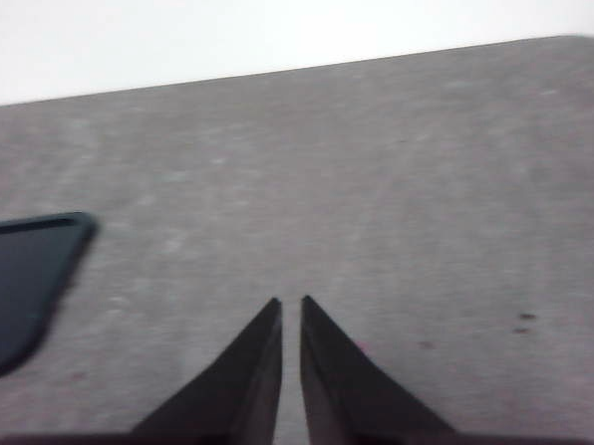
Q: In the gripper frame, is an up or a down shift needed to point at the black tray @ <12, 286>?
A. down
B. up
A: A
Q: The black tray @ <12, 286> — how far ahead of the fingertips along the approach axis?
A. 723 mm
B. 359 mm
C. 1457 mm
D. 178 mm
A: D
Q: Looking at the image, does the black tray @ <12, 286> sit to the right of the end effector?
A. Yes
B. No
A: B
